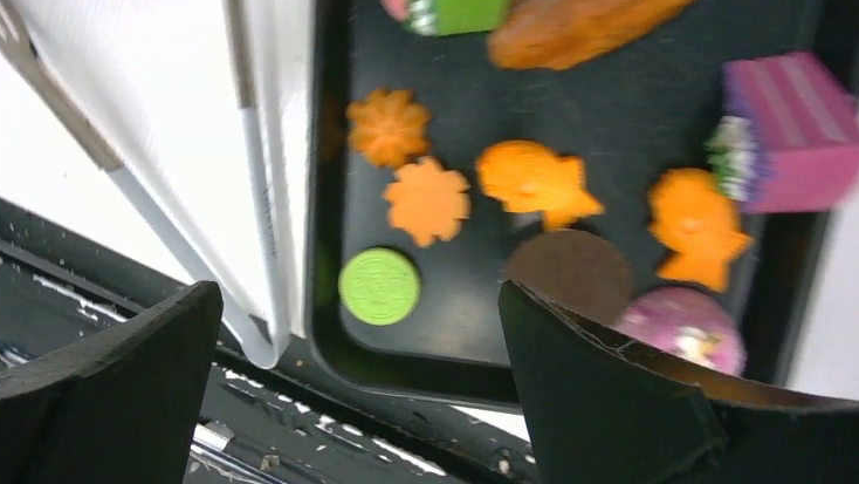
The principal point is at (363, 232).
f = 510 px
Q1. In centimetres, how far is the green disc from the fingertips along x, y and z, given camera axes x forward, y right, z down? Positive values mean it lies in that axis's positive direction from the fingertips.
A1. (13.2, 1.0, 0.9)

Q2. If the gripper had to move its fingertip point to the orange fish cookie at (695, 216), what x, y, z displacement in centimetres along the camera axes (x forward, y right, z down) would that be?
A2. (8.8, 15.9, -2.5)

